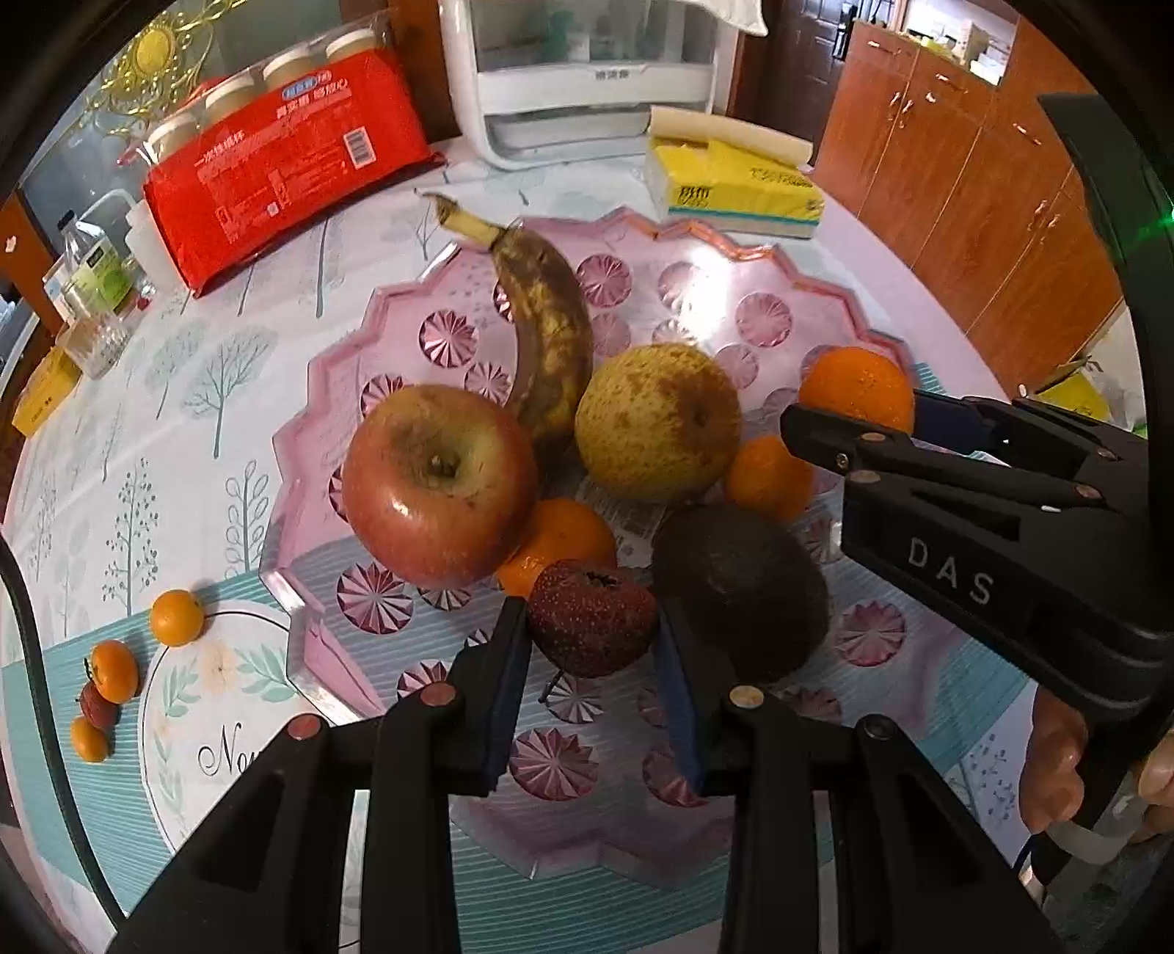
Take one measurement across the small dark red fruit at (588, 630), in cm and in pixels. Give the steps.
Real size ~ 2.8 cm
Opposite edges: (581, 678), (599, 567)
Apparent size = sqrt((599 - 581)**2 + (678 - 567)**2) = 112 px
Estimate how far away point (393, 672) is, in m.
0.13
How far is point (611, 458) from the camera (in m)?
0.17
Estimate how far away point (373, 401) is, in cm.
17.3
